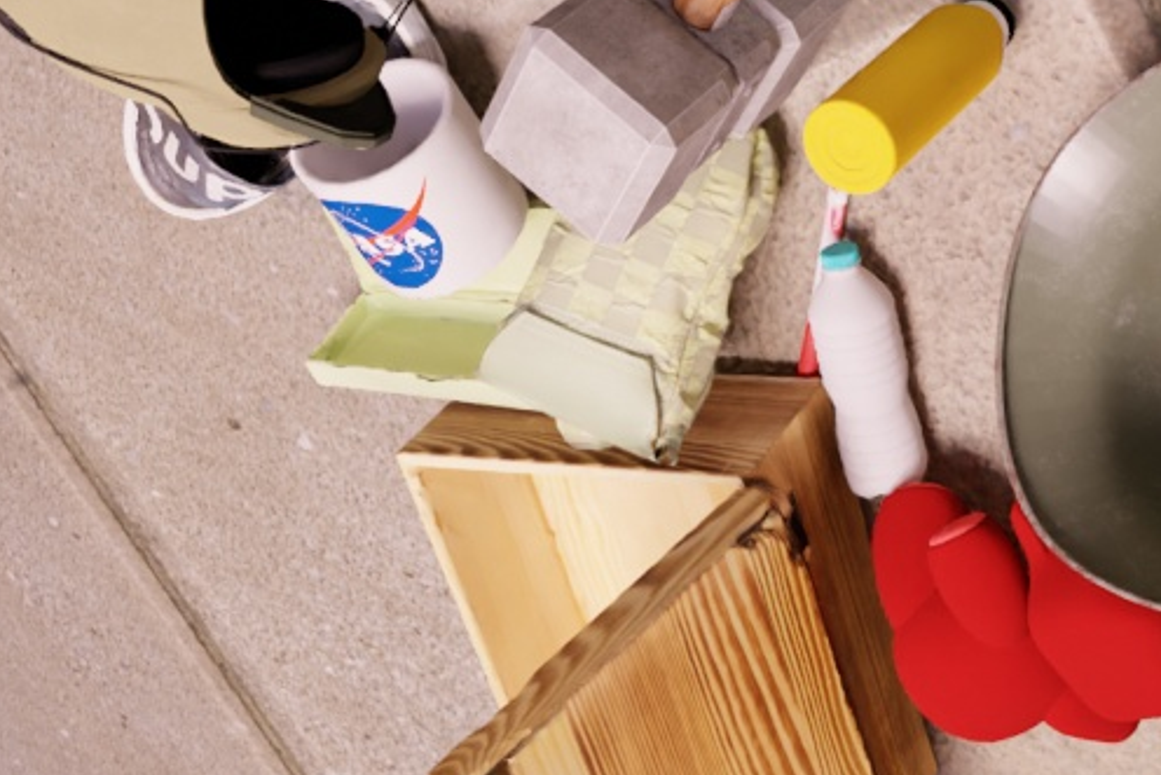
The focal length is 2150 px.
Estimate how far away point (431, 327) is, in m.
1.149
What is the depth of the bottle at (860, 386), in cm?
109.3
